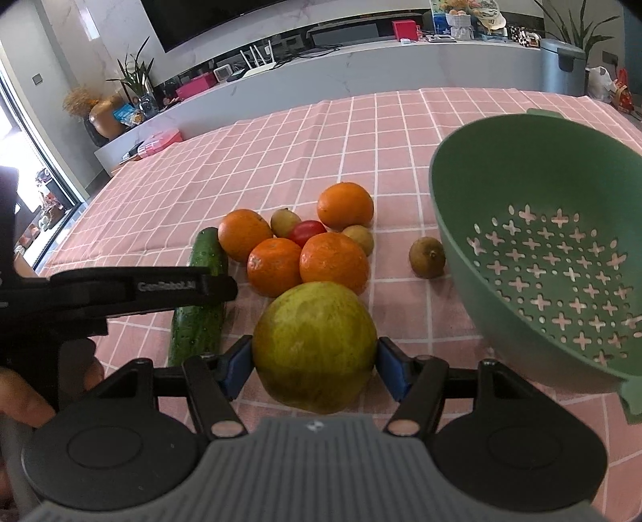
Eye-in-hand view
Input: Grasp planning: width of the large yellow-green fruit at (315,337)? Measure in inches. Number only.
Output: 2.0
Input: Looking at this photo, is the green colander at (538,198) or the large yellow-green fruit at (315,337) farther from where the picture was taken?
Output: green colander
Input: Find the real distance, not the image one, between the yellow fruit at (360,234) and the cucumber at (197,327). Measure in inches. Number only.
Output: 5.1
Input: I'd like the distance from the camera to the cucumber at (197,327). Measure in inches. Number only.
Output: 7.3
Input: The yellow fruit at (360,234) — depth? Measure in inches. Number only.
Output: 8.3
